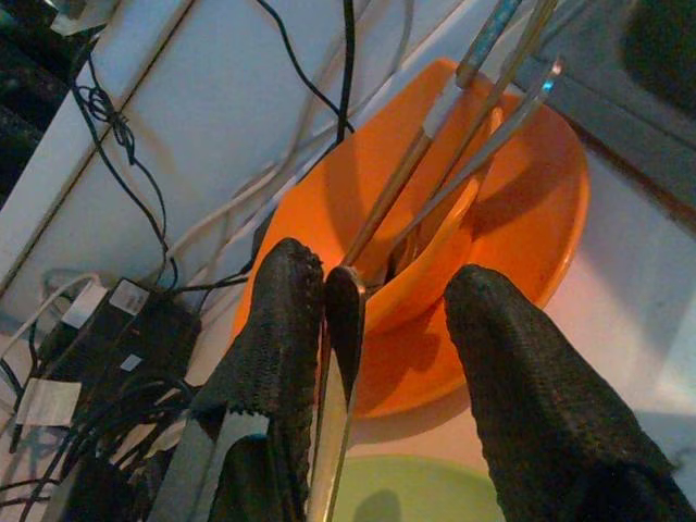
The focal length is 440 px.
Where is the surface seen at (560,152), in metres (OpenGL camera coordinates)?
(0.101, 0.052, -0.208)

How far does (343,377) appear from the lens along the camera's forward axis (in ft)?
0.30

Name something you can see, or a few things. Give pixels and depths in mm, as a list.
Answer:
- orange bowl [521, 207]: 209 mm
- metal utensil handle [343, 327]: 91 mm

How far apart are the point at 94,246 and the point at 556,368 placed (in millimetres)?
522

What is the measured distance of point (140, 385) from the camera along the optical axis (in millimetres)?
343

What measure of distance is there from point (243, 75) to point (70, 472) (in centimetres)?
33.0

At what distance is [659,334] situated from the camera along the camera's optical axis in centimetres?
13.9

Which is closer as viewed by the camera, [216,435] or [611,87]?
[216,435]

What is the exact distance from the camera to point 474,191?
0.466ft

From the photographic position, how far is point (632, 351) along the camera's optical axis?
14.2 cm

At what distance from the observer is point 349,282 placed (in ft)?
0.29

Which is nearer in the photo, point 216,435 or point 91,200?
point 216,435

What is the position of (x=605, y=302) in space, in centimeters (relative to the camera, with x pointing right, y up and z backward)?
(9.4, -1.6, -15.9)

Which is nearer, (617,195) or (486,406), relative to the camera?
(486,406)

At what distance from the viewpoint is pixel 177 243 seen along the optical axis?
46.5cm

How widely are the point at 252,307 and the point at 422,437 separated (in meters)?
0.13

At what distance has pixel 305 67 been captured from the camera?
1.186 feet

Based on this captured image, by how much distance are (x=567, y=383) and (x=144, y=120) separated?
42.0 centimetres
